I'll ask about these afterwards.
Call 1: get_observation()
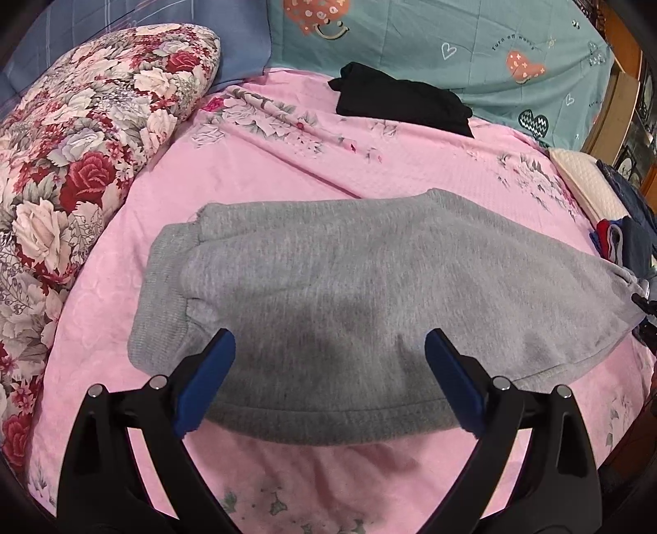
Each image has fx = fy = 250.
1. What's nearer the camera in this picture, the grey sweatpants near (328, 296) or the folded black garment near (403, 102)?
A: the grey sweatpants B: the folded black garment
A
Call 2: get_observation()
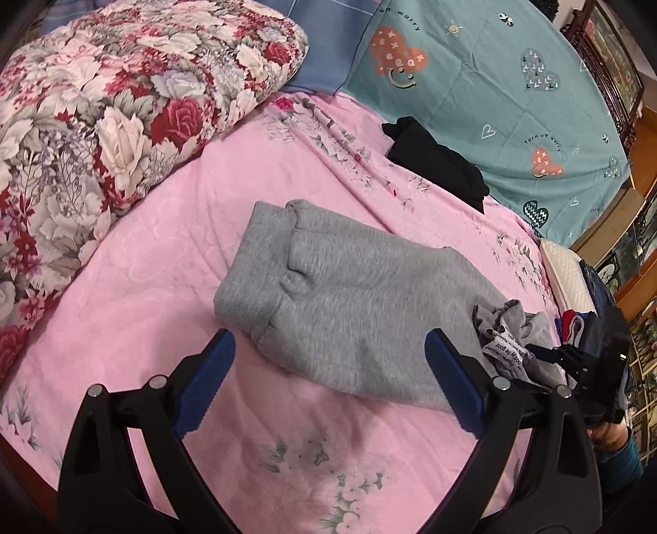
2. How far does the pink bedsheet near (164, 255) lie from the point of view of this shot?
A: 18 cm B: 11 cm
A
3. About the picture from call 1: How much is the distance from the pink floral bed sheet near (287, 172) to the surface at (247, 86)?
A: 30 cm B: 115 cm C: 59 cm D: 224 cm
A
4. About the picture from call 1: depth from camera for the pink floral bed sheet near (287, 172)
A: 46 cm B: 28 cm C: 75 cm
B
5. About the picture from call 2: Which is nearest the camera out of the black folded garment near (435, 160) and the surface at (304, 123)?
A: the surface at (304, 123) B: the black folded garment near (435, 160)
A
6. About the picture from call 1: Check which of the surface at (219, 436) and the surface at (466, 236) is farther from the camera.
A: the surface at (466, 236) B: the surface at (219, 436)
A
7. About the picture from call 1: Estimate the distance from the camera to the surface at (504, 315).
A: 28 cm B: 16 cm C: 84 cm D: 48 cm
B
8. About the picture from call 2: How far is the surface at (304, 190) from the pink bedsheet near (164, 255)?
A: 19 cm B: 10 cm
A
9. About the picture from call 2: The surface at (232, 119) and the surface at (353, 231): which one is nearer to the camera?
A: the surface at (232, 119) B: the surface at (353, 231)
B
